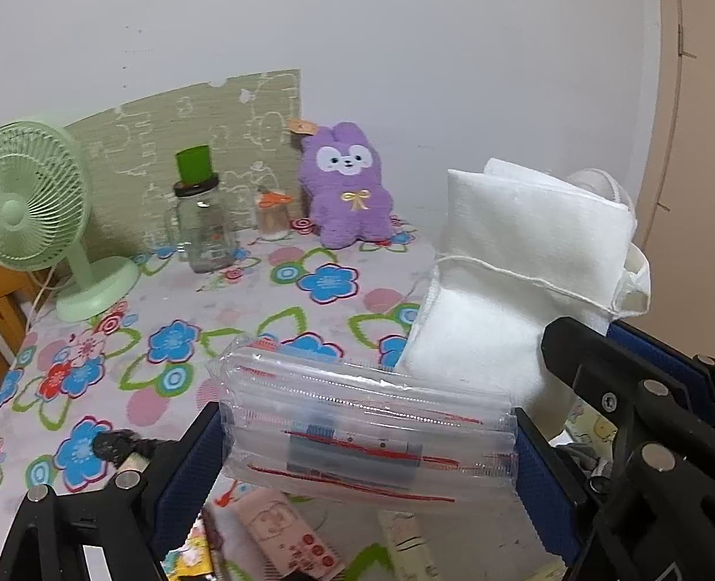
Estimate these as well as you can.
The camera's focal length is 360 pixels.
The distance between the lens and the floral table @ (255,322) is 16 in.
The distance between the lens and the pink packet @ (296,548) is 8 in.
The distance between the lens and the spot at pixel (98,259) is 22 in.
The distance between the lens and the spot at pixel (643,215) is 34 in.
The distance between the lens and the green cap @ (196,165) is 17 in.
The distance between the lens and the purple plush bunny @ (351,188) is 21 in.
